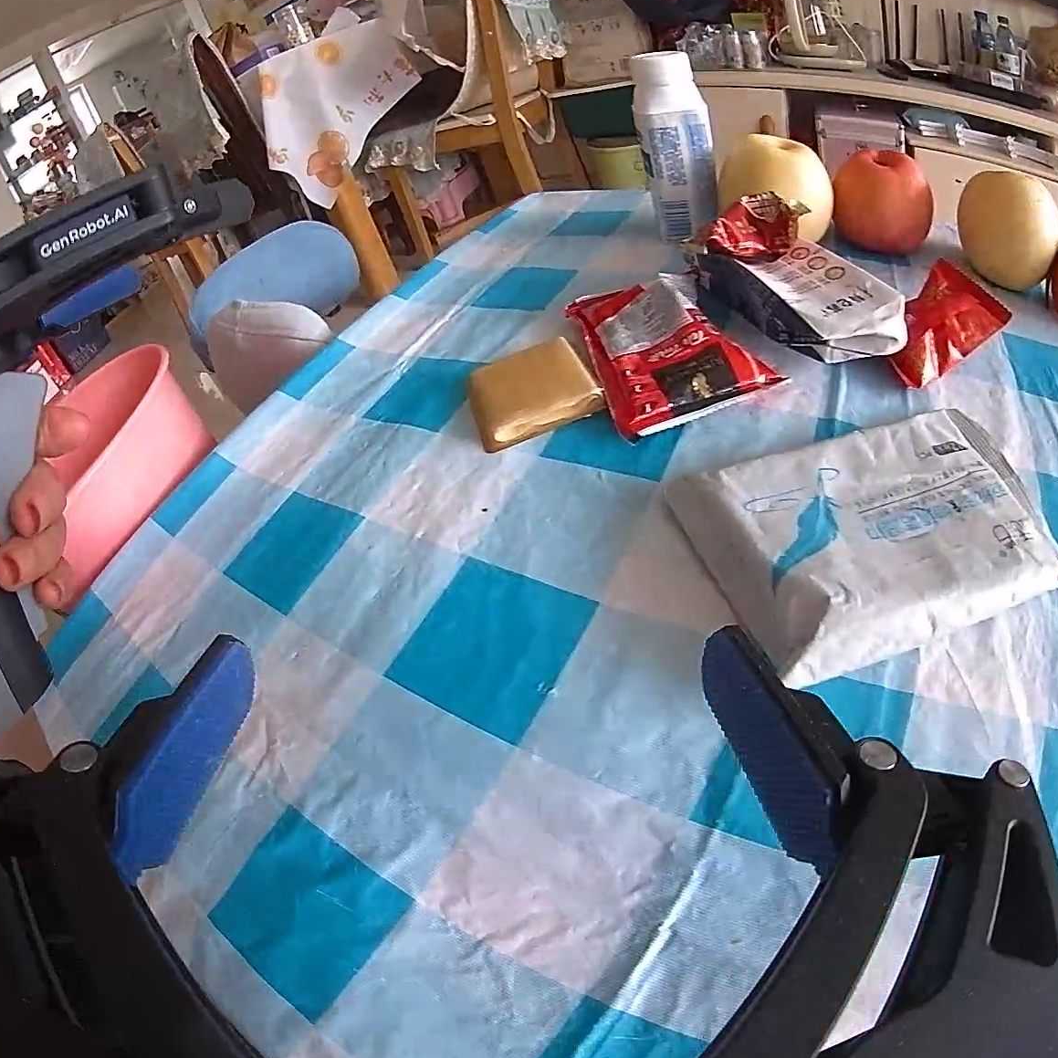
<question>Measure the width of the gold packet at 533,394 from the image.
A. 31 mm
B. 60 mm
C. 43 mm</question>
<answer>B</answer>
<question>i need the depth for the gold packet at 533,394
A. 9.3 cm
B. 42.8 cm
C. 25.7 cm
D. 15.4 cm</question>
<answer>C</answer>
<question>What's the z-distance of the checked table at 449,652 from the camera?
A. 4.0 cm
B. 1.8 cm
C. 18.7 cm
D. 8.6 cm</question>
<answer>C</answer>
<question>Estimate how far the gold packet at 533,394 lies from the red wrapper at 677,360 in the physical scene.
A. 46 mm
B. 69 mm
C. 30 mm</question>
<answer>B</answer>
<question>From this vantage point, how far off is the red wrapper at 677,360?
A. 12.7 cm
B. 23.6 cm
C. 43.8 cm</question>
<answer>B</answer>
